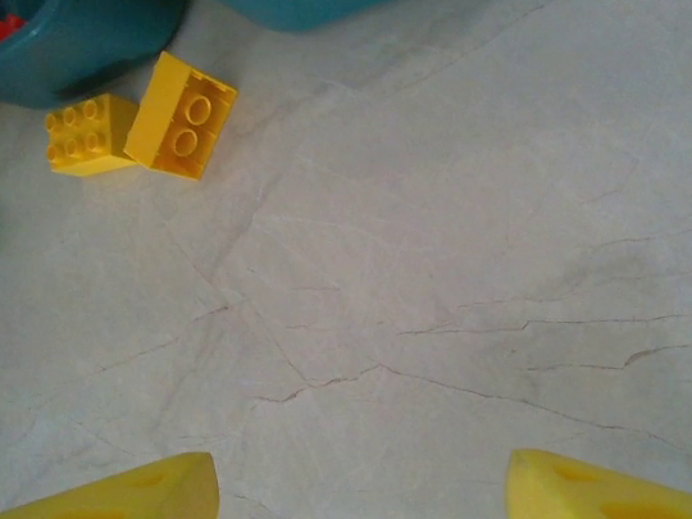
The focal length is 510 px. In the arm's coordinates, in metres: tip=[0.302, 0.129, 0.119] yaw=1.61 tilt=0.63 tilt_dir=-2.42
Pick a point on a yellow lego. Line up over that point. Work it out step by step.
Yellow lego: pixel (185, 105)
Going straight down, the gripper lands at: (478, 383)
Error right in the image ≈ -0.119 m
Error up in the image ≈ 0.119 m
Image right, in the arm's axes = (cos(yaw), sin(yaw)) = (cos(1.61), sin(1.61)) = (-0.039, 0.999)
Image up, in the arm's axes = (-sin(yaw), cos(yaw)) = (-0.999, -0.039)
Move = error right × image right + error up × image up = -0.119 × (-0.039, 0.999) + 0.119 × (-0.999, -0.039) = (-0.114, -0.124) m
Goal = tip + move = (0.302, 0.129) + (-0.114, -0.124) = (0.188, 0.005) m
Distance to move = √((-0.114)² + (-0.124)²) = 0.168 m
Already lined up (within 0.02 m)? 0.168 ≥ 0.02, so no
